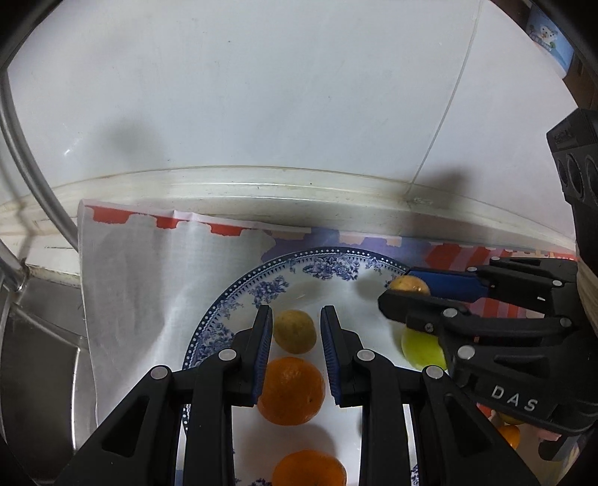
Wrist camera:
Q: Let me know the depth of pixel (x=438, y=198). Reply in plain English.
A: The distance from the camera to pixel (x=438, y=198) is 18.5 centimeters.
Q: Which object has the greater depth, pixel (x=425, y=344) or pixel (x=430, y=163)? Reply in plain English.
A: Between pixel (x=425, y=344) and pixel (x=430, y=163), the more distant from the lens is pixel (x=430, y=163).
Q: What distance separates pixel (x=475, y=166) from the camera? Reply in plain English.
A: Along the camera's viewing axis, pixel (x=475, y=166) is 14.9 centimeters out.
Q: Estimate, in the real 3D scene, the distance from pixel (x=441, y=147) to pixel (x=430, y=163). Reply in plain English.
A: From pixel (x=441, y=147) to pixel (x=430, y=163) it is 1.8 centimeters.
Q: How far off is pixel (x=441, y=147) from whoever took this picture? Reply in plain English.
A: The estimated depth of pixel (x=441, y=147) from the camera is 14.0 centimeters.
